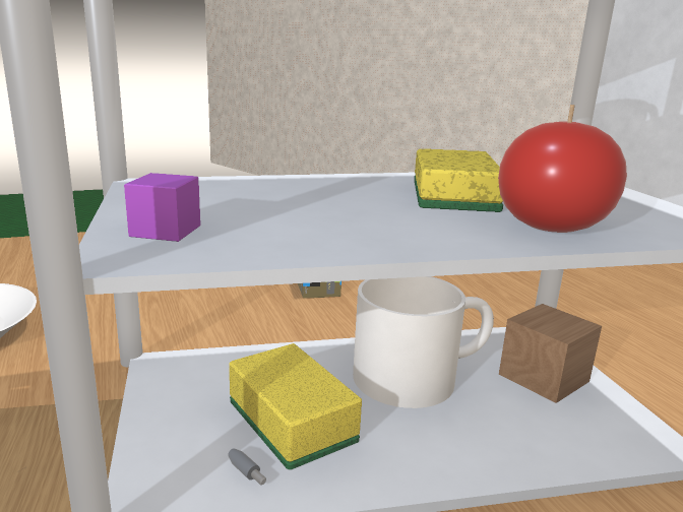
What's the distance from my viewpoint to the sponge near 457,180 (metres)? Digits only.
0.401

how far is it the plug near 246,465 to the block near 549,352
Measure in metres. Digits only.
0.259

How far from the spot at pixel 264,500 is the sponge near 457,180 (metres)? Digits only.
0.246

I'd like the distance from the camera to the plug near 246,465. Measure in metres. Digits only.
0.376

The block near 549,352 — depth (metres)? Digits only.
0.478

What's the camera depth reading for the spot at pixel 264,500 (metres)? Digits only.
0.362

